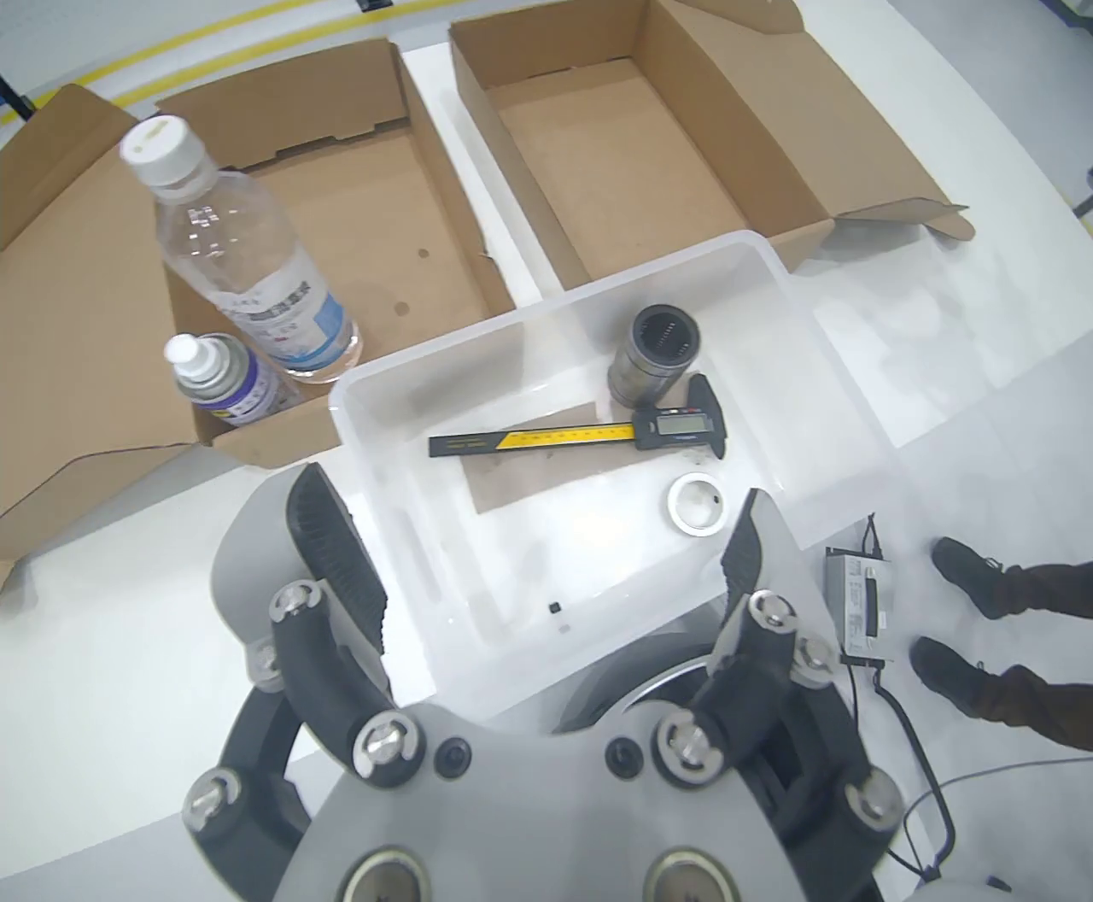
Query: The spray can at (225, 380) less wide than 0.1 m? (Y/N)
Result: Y
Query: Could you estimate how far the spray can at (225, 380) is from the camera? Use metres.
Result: 0.220 m
